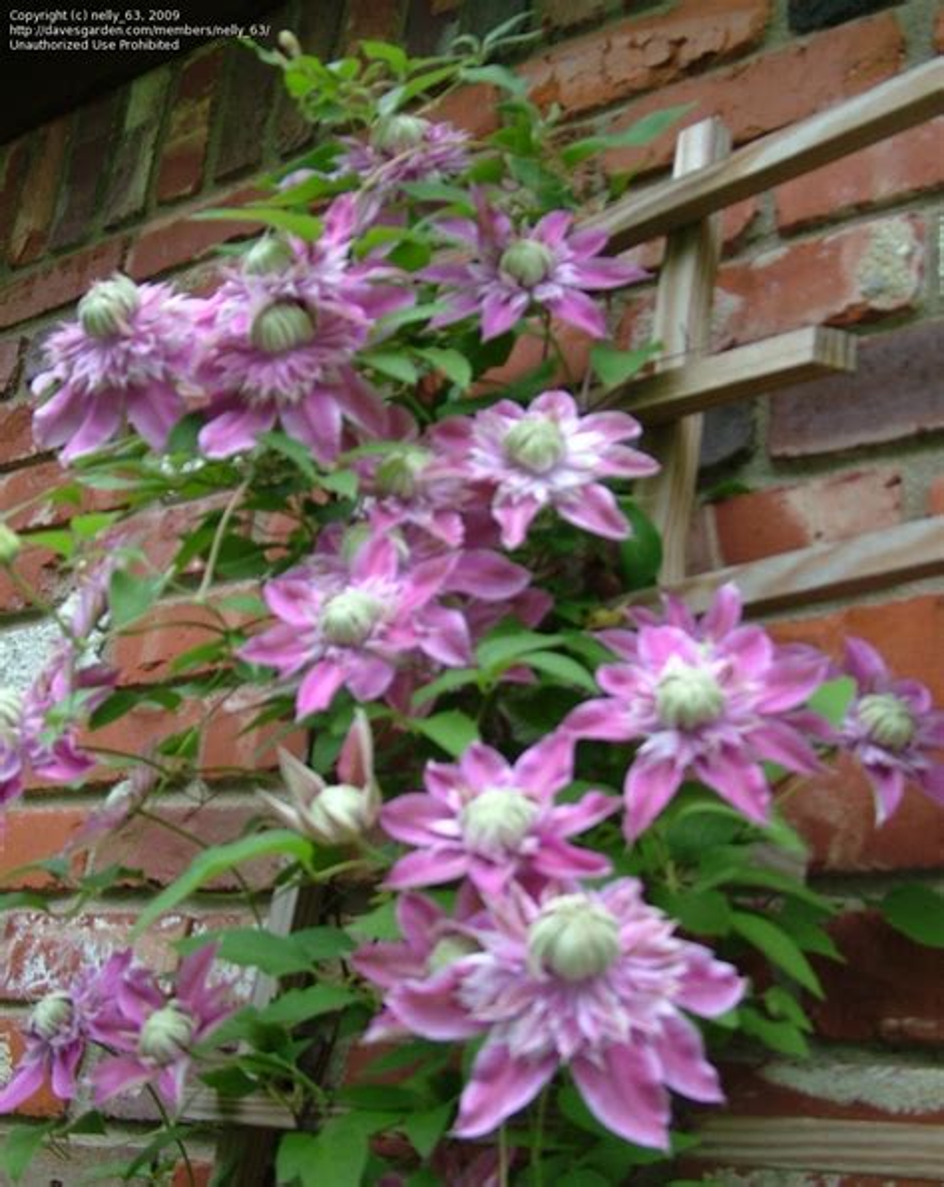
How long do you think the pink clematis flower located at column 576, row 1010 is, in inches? 5.0 in
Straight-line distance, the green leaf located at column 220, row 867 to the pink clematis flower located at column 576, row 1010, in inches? 6.5 in
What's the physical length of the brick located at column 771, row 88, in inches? 7.4 in
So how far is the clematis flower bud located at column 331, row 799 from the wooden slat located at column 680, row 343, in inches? 15.5 in
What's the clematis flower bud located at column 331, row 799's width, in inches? 1.9 in
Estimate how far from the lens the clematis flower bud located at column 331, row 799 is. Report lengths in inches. 39.7 in
